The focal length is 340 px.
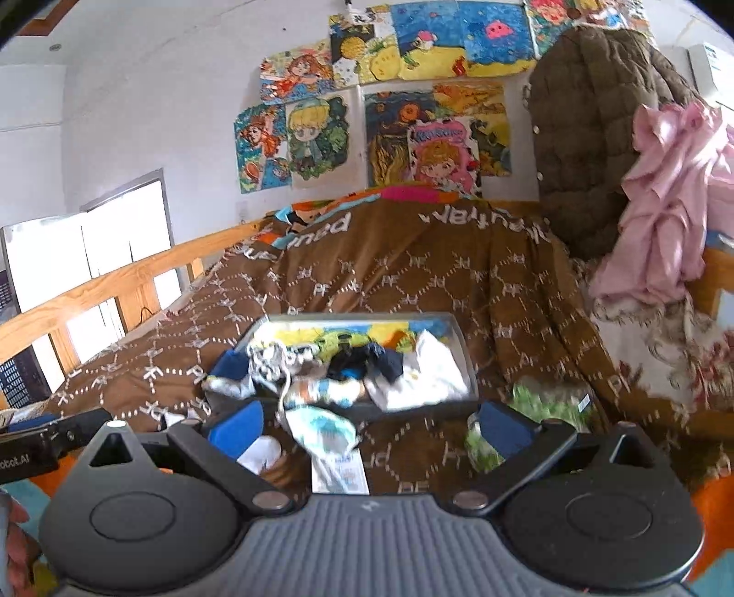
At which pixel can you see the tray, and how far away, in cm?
[461, 340], 51.6 cm

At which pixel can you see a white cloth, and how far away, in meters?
(426, 372), 0.399 meters

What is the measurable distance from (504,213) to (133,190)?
1.843m

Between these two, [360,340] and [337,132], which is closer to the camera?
[360,340]

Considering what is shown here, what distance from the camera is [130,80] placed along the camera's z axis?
1.177 meters

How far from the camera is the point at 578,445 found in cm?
7.3

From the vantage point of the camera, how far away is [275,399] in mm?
384

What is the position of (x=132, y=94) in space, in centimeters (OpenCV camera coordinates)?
(-131.8, -124.0, 121.1)

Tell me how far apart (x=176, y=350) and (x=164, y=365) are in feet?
0.144

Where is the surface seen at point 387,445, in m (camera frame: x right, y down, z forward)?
(0.018, 0.141, 0.364)

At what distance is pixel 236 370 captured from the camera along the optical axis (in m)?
0.467

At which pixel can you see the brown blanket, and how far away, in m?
(413, 276), 0.701 m

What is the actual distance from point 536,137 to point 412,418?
854 mm

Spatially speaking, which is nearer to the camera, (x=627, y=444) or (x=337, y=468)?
(x=627, y=444)

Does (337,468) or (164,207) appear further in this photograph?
(164,207)

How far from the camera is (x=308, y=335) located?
0.609 m

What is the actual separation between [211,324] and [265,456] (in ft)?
1.045

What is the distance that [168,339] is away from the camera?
0.496 m

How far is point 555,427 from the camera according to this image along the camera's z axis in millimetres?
81

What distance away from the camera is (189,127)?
124.2cm
